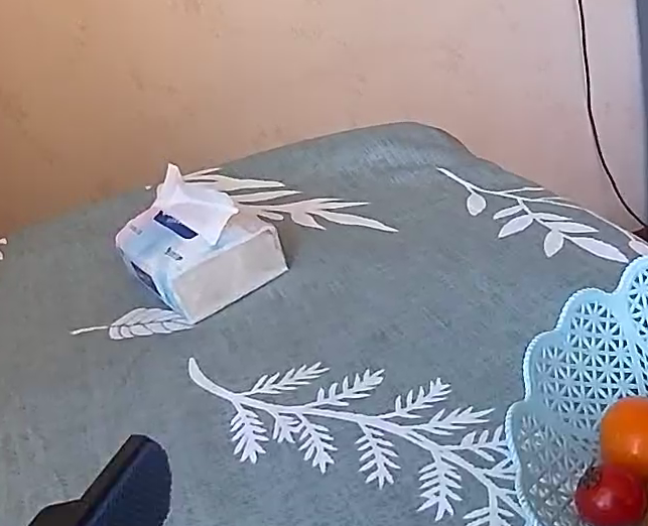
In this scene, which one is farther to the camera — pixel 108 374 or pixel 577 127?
pixel 577 127

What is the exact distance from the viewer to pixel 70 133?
3.771 ft

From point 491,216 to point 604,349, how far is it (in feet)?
0.72

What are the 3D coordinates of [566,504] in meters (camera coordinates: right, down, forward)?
(0.094, 0.097, 0.220)

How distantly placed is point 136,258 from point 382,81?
3.095 ft

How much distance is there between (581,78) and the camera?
1423 millimetres

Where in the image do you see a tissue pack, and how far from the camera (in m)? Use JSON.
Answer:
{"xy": [204, 259], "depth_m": 0.438}

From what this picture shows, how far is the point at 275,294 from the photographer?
1.495 ft

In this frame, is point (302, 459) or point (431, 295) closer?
point (302, 459)

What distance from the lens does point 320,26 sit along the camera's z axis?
1.21 metres

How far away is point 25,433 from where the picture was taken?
14.67 inches

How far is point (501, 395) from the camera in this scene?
320mm

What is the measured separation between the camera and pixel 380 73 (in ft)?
4.21

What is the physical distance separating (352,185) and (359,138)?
0.306 ft

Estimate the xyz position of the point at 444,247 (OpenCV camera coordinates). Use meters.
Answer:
(0.091, -0.012, 0.463)

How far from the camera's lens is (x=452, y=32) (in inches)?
50.92

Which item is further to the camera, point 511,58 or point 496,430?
point 511,58

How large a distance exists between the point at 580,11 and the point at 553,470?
1428mm
